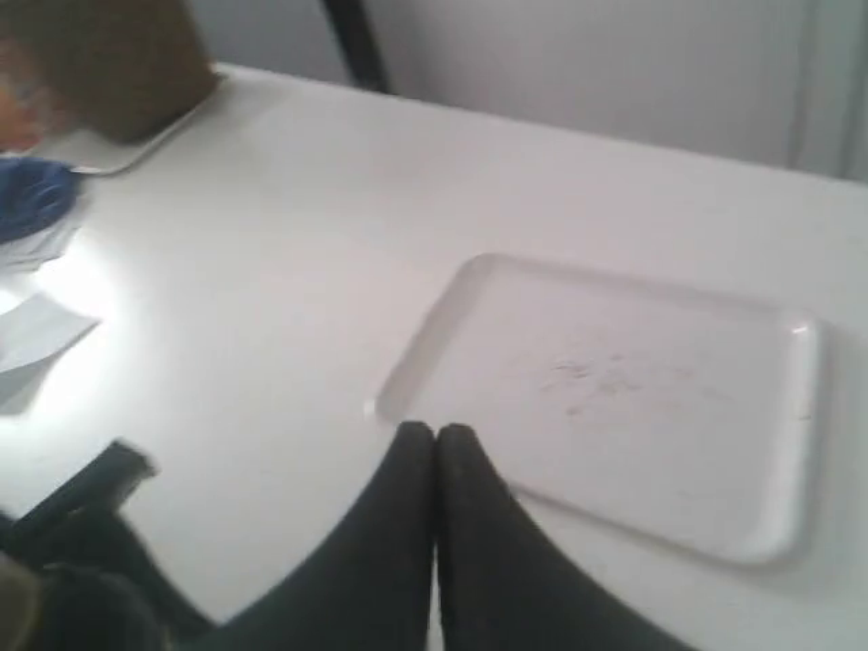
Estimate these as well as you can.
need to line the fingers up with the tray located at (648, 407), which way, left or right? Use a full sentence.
The tray located at (648, 407) lies to the gripper's right.
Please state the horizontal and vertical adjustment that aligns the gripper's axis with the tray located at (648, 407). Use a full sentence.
The in-plane displacement from the gripper axis to the tray located at (648, 407) amounts to 142 mm to the right and 143 mm down.
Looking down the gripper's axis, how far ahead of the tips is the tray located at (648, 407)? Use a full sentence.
For the fingertips to be even with the tray located at (648, 407), the arm must advance 273 mm.
